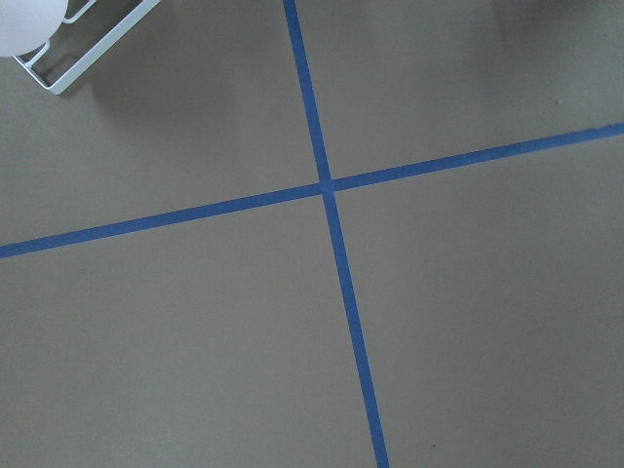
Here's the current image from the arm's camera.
Input: What is the distance between the camera and the spot at 326,269 in millimetres?
Output: 377mm.
Input: What is the distance between the camera and the blue tape cross seen at 327,186 in millimetres?
Output: 378mm.
Input: What is the distance between the camera and the spot at 358,177 in millimetres?
Output: 378mm.
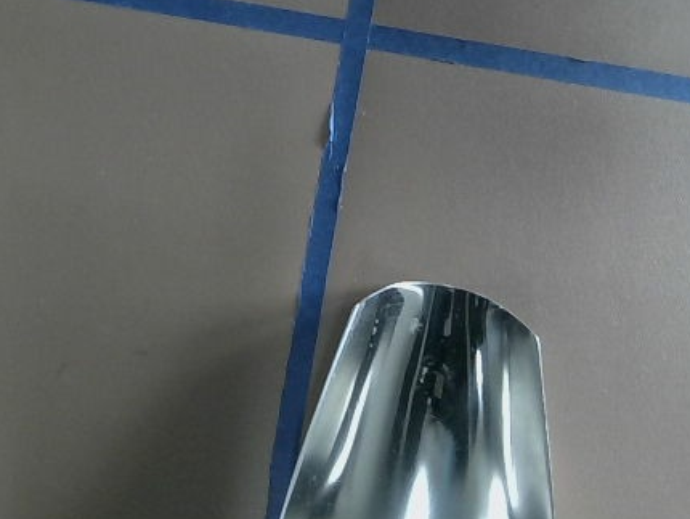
Input: What is the distance between the camera and the spot at 55,182 in millimetres?
Output: 292mm.
Input: What is the distance between the camera and the spot at 560,137 in millimetres?
Output: 293mm.
Input: What is the distance between the camera and the spot at 613,304 in millimetres?
Output: 294mm.
